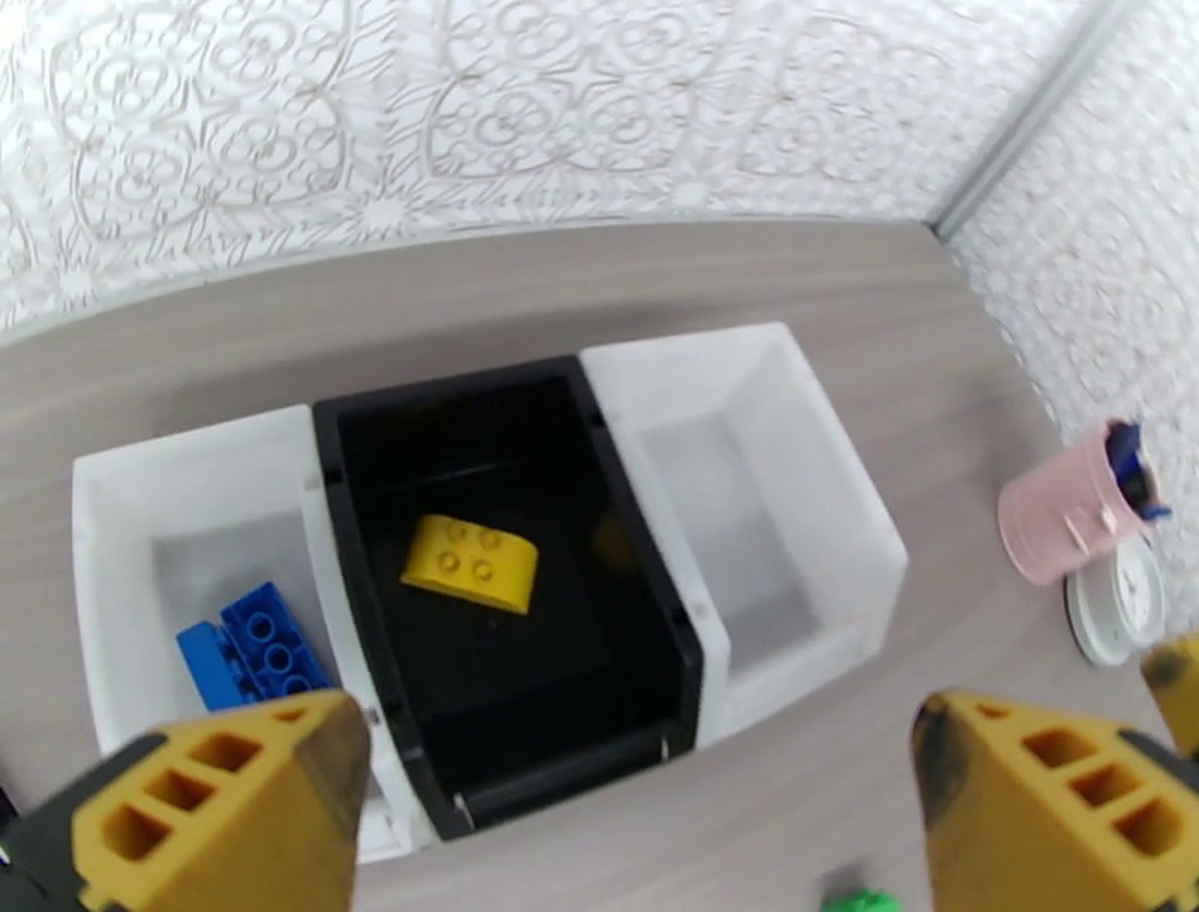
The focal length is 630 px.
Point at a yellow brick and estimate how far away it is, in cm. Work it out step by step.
Location: (466, 563)
Edge pixels: (411, 546), (534, 579)
Span in pixels = sqrt((534 - 411)^2 + (579 - 546)^2) = 127 px
Real span ≈ 6.0 cm
Depth = focal length * real span / span in pixels = 630 * 6.0 / 127 = 29.8 cm
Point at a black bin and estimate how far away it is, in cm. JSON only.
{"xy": [525, 677], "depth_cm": 27.6}
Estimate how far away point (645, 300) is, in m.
0.416
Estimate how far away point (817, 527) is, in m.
0.325
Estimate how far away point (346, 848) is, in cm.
7.7
